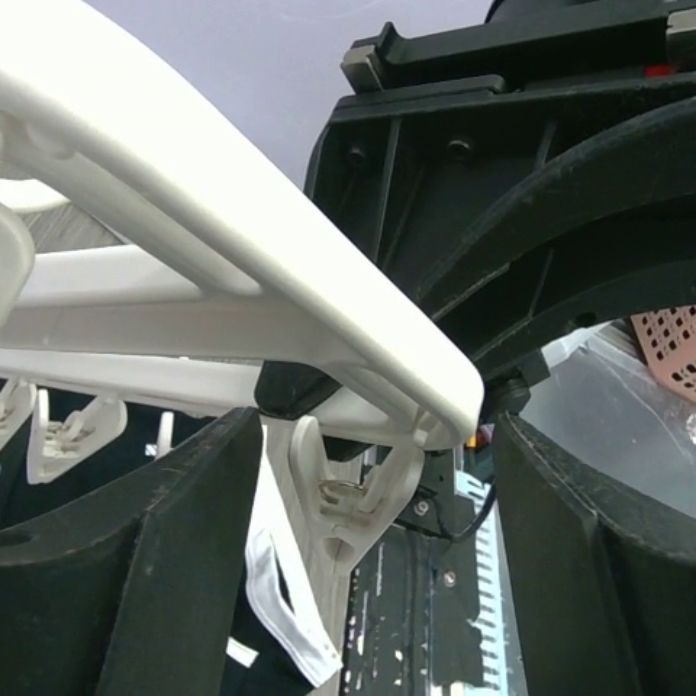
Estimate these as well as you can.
what sideways move puts the gripper in line with the small clip located at (68, 441)?
[A] 114 millimetres right [B] 114 millimetres left
B
how far in front of the tool tip is the small clip located at (68, 441), along the approach
[A] 25 millimetres [B] 66 millimetres [C] 41 millimetres
C
